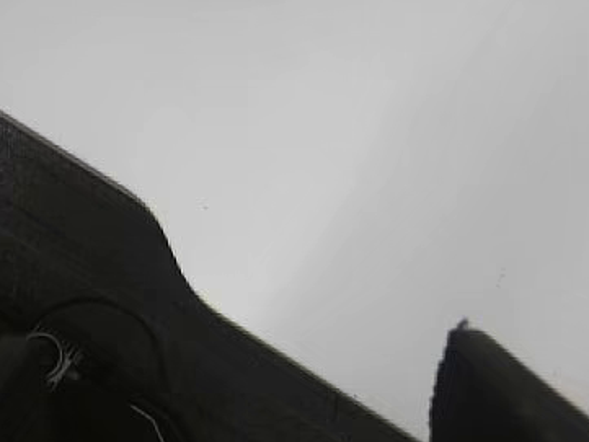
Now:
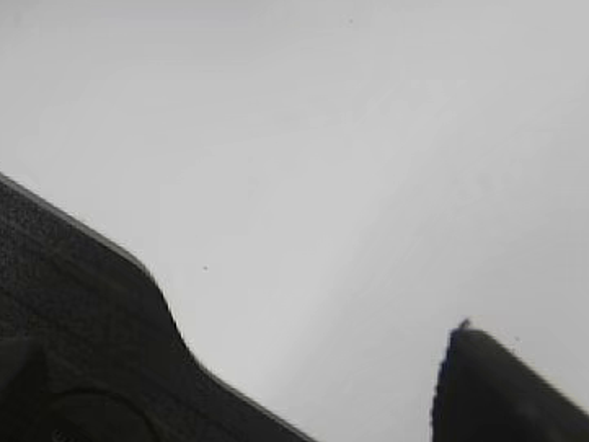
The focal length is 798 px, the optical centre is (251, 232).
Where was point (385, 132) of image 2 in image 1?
[380, 73]
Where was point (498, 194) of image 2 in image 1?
[488, 137]
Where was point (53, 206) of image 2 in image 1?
[53, 144]
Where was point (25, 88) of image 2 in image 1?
[21, 23]
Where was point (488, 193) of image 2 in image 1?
[479, 135]
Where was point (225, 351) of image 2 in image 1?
[222, 288]
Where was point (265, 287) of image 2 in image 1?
[260, 227]
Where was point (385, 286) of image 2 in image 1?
[376, 227]
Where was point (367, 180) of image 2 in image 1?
[361, 121]
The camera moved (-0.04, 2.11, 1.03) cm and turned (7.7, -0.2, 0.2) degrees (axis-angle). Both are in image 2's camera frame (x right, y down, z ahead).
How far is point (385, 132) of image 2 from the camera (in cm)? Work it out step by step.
In image 1: (380, 73)
Lens distortion: small
Without the rotation = (380, 73) rotated by (-7.7, 0.2, -0.2) degrees = (380, 182)
Parallax in y = 182 − 132 = 50 px
Pixels from centre = 182 − 232 = -50 px
Depth = (focal length × move down − pixels from centre × move ahead) / parallax = (798 × 2.11 − (-50) × 1.03) / 50 = (1683.78 − (-51.5)) / 50 = 1735.28 / 50 = 34.7 cm
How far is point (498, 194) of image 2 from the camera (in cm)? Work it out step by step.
In image 1: (488, 137)
Lens distortion: small
Without the rotation = (488, 137) rotated by (-7.7, 0.2, -0.2) degrees = (489, 244)
Parallax in y = 244 − 194 = 50 px
Pixels from centre = 244 − 232 = 12 px
Depth = (focal length × move down − pixels from centre × move ahead) / parallax = (798 × 2.11 − 12 × 1.03) / 50 = (1683.78 − 12.36) / 50 = 1671.42 / 50 = 33.4 cm
